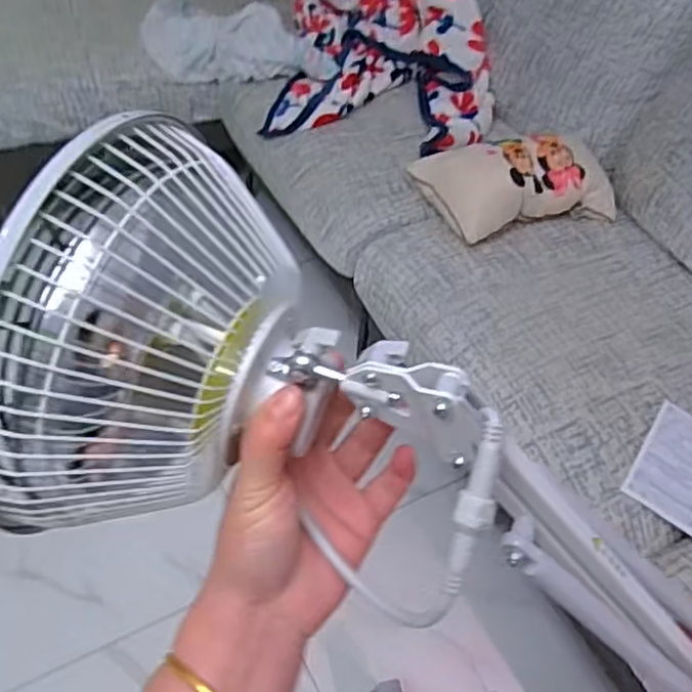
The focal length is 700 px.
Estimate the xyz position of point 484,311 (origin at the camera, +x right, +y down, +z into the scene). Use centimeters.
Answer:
(25.2, -6.2, 126.6)

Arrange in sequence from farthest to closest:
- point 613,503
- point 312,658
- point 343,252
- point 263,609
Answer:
point 343,252 → point 312,658 → point 613,503 → point 263,609

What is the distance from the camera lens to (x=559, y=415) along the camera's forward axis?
1141 mm

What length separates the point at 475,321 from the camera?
4.132ft

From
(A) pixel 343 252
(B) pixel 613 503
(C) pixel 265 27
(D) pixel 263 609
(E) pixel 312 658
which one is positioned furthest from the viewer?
(C) pixel 265 27

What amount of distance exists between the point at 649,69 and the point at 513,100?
0.32 meters

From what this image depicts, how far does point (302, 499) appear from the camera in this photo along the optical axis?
0.33m

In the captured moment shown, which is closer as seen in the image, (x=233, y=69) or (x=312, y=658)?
(x=312, y=658)

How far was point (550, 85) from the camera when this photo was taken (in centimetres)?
155.0

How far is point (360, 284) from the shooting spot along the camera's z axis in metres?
1.42

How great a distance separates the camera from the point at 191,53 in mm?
1727

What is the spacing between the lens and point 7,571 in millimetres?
1375

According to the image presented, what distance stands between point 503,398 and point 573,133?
2.297ft

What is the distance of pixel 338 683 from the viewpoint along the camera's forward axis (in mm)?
1282

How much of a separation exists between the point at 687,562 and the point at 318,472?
87.7 cm

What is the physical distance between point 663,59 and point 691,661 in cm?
136.0

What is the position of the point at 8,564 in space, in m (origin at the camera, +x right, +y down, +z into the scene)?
(-0.668, 0.433, 1.379)

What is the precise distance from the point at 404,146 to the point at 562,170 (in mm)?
353

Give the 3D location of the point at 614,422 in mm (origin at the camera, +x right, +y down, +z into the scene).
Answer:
(437, 124, 1133)

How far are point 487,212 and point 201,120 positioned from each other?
91.2 centimetres

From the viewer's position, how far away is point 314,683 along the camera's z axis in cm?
127.1

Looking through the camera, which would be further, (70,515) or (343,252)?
(343,252)

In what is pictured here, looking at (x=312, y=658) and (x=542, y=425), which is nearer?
(x=542, y=425)
